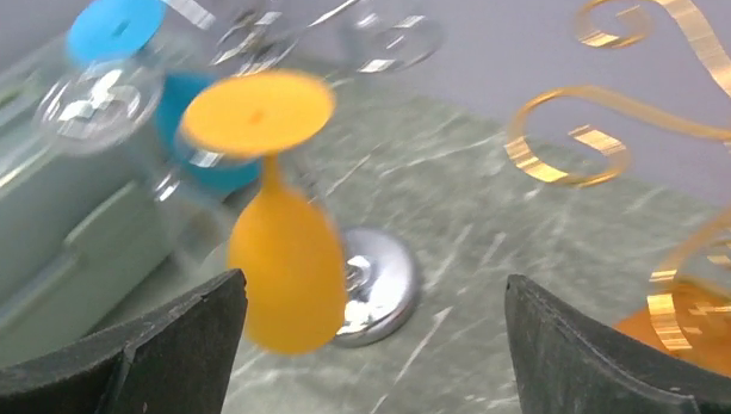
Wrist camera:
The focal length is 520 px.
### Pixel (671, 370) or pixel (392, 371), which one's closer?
Pixel (671, 370) is the nearer one.

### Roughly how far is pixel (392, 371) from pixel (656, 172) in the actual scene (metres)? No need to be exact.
About 0.39 metres.

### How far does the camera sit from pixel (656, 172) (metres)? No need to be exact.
Maybe 0.60 metres.

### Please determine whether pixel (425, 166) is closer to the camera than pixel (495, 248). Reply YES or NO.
NO

